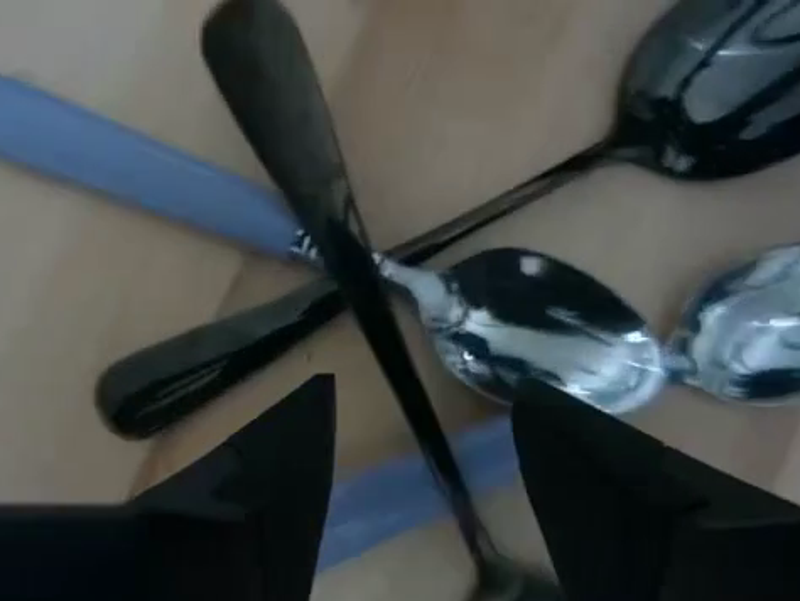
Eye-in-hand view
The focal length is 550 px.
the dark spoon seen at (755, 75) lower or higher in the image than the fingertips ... higher
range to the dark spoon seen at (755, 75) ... 0.117 metres
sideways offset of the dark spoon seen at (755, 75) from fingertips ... 0.071 metres to the right
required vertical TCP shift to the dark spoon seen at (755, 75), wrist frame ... 0.063 metres up
